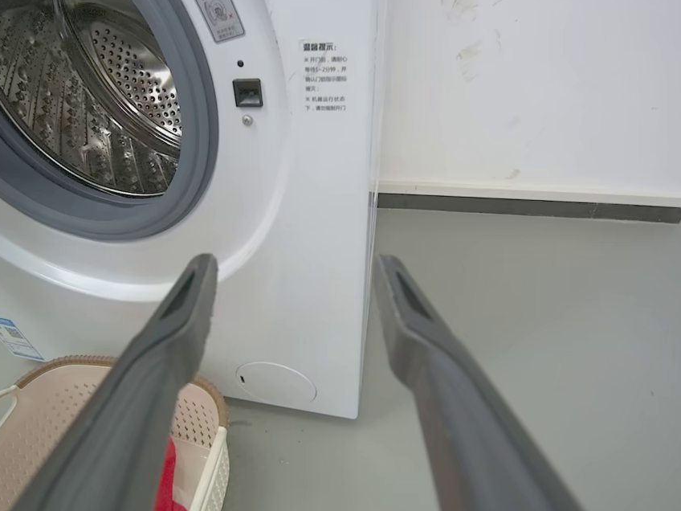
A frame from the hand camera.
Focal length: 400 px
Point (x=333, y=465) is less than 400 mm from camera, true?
No
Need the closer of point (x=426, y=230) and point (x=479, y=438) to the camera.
Point (x=479, y=438)
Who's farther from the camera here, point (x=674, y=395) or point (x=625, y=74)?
Point (x=625, y=74)
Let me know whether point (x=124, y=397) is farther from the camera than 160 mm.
No
